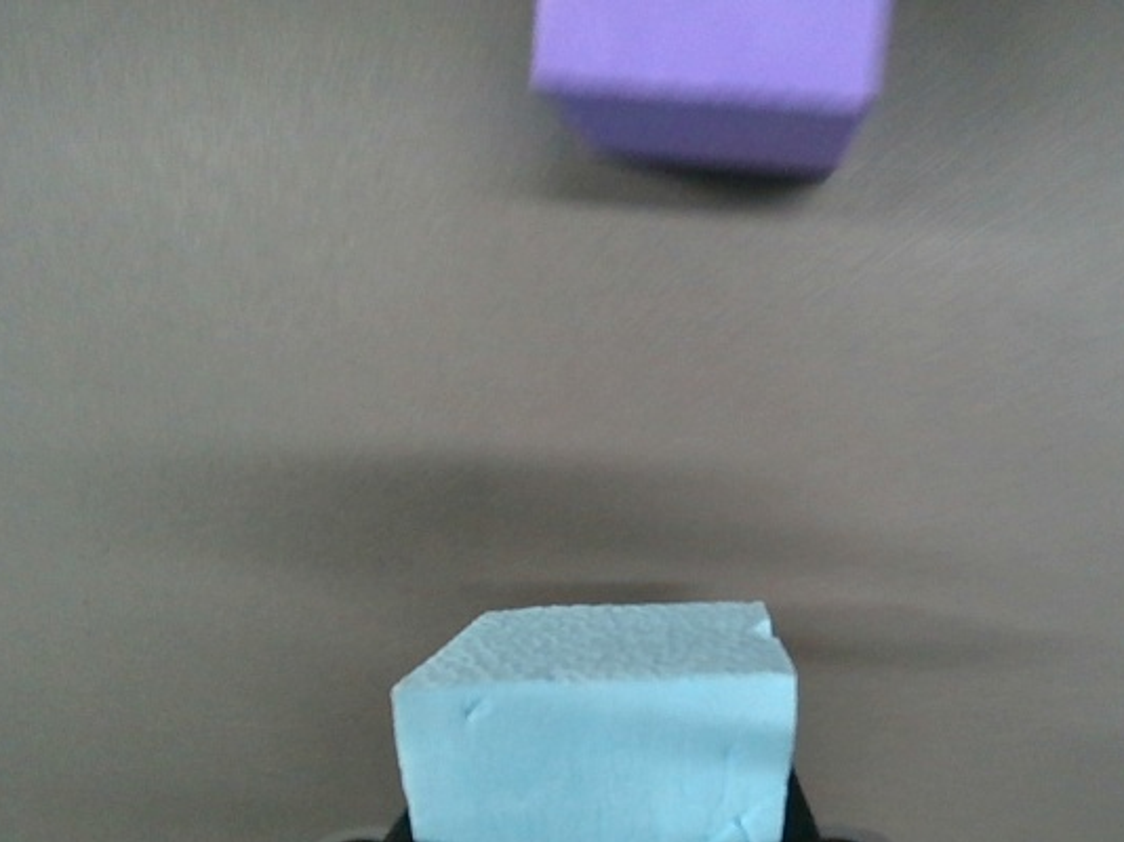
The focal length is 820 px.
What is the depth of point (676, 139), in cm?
18.0
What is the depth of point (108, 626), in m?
0.24
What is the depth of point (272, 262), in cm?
21.9
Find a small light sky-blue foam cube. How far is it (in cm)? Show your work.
Pixel: (598, 752)
Opposite edges: (409, 807), (784, 807)
Size in pixels = 784 - 409 = 375 px
Actual size ~ 5.5 cm
Depth = focal length * actual size / size in pixels = 820 * 5.5 / 375 = 12.0 cm
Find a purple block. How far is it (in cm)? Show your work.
Pixel: (754, 85)
Opposite edges: (533, 87), (878, 87)
Size in pixels = 878 - 533 = 345 px
Actual size ~ 6.3 cm
Depth = focal length * actual size / size in pixels = 820 * 6.3 / 345 = 15.0 cm
